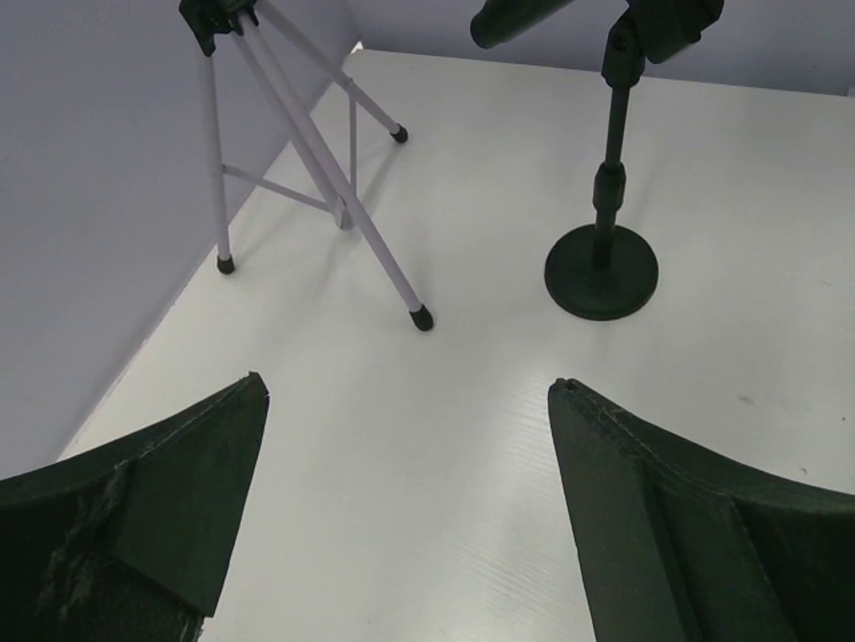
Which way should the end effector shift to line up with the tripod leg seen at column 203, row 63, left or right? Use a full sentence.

In the photo, the tripod leg seen at column 203, row 63 is found to the left of the gripper.

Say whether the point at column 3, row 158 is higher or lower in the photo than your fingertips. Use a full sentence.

The point at column 3, row 158 is higher in the photo.

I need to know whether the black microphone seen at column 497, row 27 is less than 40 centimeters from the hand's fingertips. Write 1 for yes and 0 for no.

1

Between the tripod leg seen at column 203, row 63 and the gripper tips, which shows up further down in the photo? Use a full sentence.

In the photo, the gripper tips appear further down.

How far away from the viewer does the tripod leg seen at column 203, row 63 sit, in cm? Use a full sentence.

The z-distance from the camera to the tripod leg seen at column 203, row 63 is 40.7 centimeters.

